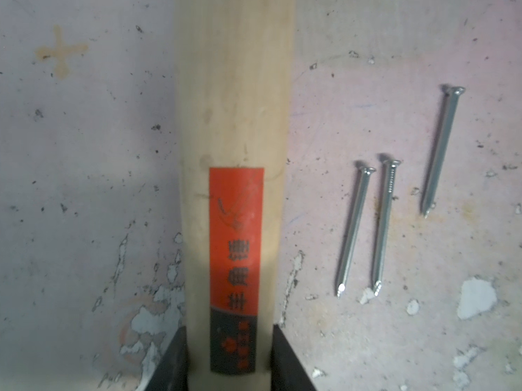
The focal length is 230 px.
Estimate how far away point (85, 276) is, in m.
0.108
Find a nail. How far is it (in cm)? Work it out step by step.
Location: (366, 170)
Edges: (336, 289), (368, 167)
Span in the image = √((368 − 336)² + (289 − 167)²) = 126 px
Real span ≈ 5.7 cm
Distance from the camera = focal length × real span ÷ span in the image = 230 × 5.7 ÷ 126 = 10.4 cm
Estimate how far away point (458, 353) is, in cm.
11.3
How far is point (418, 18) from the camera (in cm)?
11.6
